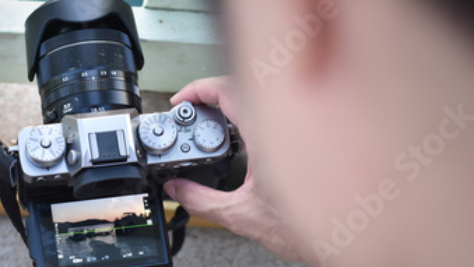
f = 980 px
How long is the camera body located at x=122, y=150 please (millimetres)? I'd say 129 mm.
How long is the lens aperture ring please (millimetres)? I'd say 63 mm.
Estimate depth: the camera body located at x=122, y=150. In millimetres, please. 597 mm.
